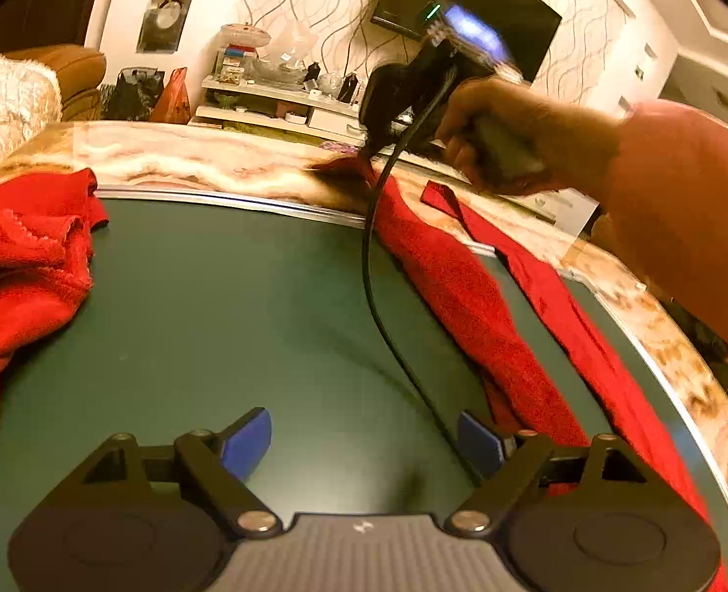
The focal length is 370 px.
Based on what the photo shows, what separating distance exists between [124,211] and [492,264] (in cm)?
37.8

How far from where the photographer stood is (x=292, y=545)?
0.05 meters

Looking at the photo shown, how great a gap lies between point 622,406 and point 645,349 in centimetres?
29.9

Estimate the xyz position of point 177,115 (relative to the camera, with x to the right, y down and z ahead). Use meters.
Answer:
(-0.908, -0.900, 1.464)

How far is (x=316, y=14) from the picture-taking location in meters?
1.52

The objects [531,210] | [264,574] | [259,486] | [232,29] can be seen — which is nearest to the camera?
[264,574]

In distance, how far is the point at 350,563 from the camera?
4.5cm

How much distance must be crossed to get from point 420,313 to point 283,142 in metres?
0.41

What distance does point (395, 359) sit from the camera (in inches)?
8.79

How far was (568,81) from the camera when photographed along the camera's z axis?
201.7 centimetres

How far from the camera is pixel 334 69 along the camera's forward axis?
5.786 feet

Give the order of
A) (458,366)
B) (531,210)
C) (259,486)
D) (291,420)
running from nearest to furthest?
(259,486), (291,420), (458,366), (531,210)

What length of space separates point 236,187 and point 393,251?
185mm

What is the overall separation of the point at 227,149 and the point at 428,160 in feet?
5.42

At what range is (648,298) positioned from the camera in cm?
77.9

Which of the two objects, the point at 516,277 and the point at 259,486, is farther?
the point at 516,277

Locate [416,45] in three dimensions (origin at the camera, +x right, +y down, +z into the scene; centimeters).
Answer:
(30.0, -147.1, 176.0)

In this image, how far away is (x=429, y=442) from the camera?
0.18m

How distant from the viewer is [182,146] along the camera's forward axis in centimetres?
41.3

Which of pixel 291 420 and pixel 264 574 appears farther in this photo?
pixel 291 420

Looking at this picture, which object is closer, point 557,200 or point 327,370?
point 327,370

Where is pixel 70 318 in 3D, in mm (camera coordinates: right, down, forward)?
(-153, 9, 144)

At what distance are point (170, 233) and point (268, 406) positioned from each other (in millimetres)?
158
